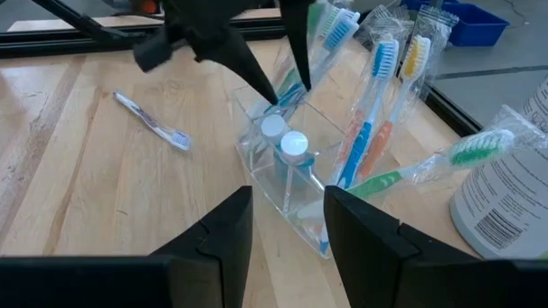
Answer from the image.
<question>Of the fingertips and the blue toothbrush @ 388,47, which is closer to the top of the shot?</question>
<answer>The blue toothbrush @ 388,47.</answer>
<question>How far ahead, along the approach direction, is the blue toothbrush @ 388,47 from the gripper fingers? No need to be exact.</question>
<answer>About 5 inches.</answer>
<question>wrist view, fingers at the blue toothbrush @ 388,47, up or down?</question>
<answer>Up.</answer>
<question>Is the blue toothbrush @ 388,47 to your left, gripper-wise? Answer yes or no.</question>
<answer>No.</answer>
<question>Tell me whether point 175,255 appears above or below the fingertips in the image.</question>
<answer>Below.</answer>
